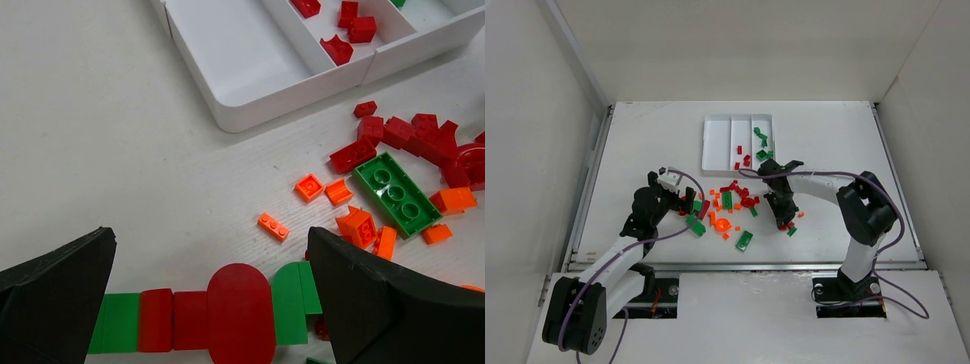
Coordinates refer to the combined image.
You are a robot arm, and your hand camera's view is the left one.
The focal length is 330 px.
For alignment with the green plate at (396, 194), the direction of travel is right.
